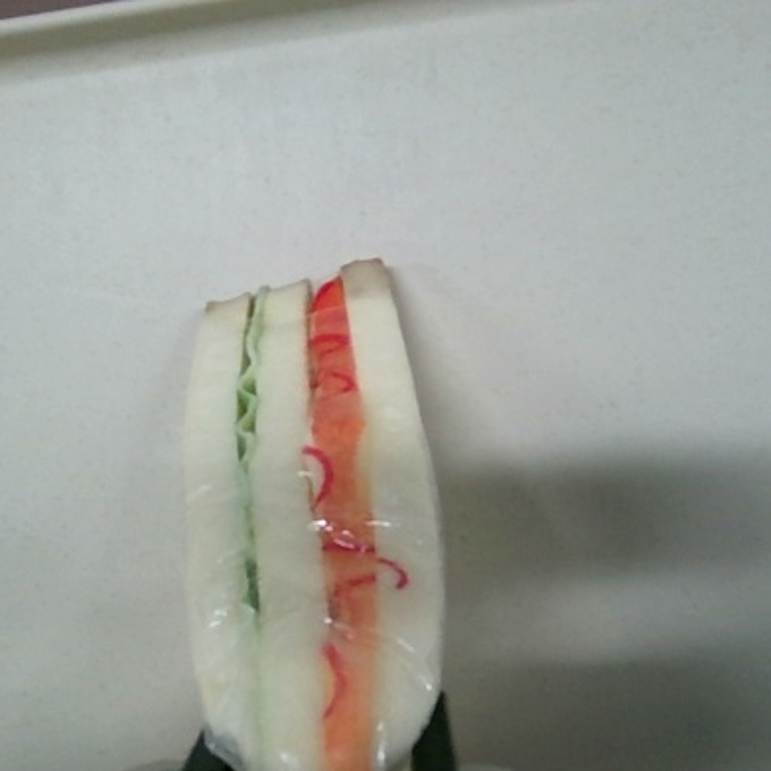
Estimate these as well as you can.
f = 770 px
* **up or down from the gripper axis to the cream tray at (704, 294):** Up
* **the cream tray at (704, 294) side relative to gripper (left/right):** Right
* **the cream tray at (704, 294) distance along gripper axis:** 4cm
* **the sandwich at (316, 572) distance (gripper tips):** 5cm
